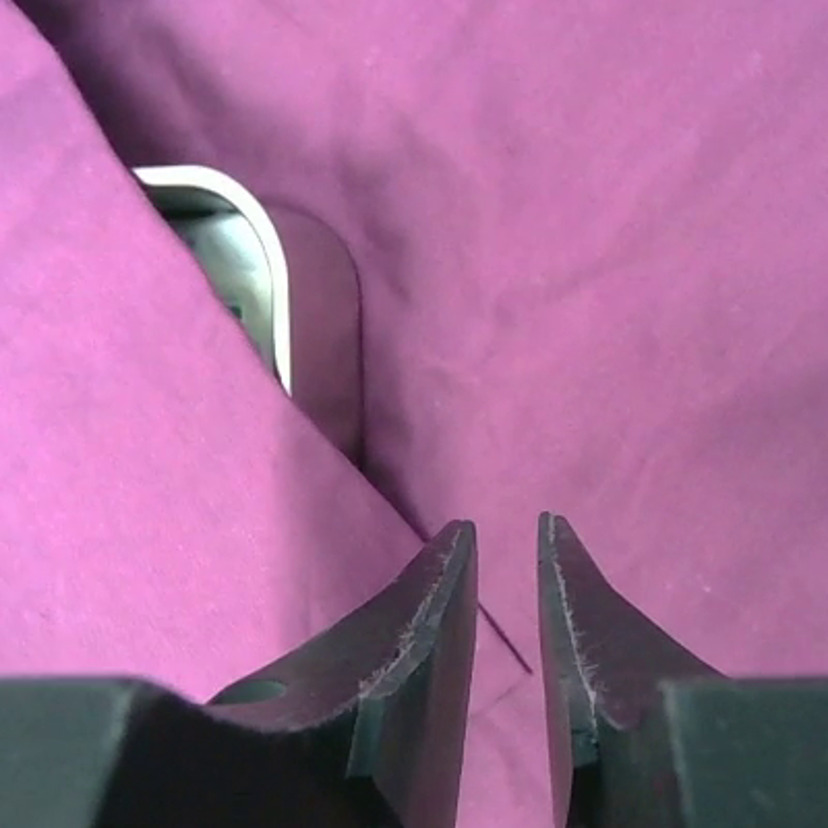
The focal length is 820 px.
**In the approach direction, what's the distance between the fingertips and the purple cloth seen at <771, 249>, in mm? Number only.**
81

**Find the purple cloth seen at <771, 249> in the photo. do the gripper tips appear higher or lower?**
lower

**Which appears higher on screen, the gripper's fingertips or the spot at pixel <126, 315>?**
the spot at pixel <126, 315>

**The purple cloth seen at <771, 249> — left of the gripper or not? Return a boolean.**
false

